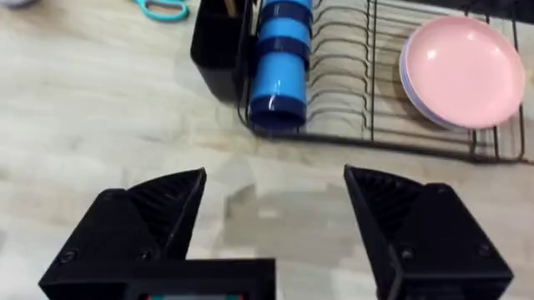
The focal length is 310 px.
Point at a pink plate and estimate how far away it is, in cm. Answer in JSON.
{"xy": [464, 66], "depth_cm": 46.0}
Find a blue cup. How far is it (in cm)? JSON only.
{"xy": [277, 108], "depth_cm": 36.2}
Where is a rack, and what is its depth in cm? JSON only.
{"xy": [364, 115], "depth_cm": 47.0}
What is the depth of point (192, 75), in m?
0.464
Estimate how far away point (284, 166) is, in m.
0.443
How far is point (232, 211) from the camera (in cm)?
42.4
